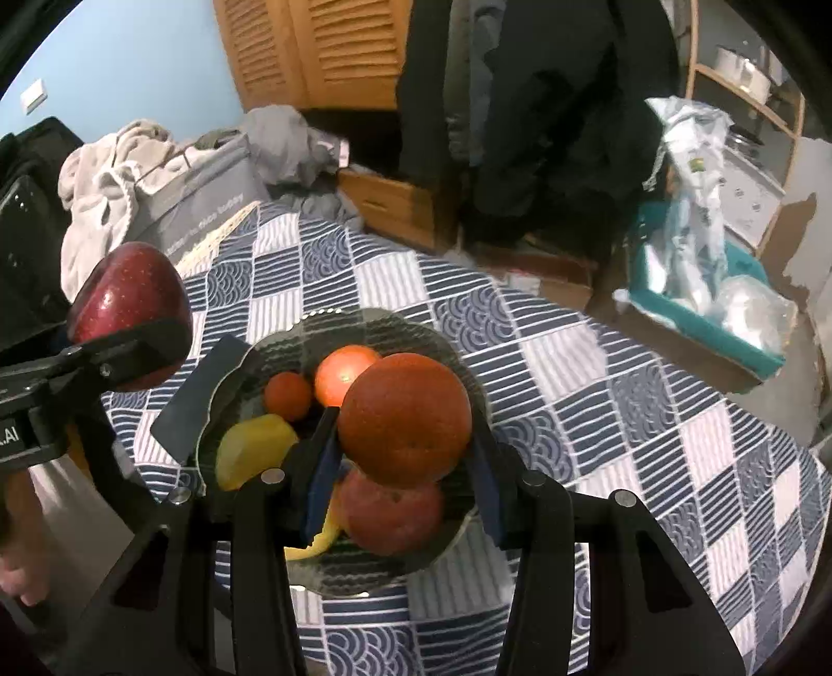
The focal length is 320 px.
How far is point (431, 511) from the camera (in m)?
0.178
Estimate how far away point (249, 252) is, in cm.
41.9
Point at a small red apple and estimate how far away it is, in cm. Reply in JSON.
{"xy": [388, 522], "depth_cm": 16.8}
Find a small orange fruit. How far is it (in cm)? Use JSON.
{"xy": [348, 362], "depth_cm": 25.5}
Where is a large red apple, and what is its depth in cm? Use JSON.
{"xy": [134, 287], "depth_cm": 9.0}
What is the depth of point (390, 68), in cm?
50.1
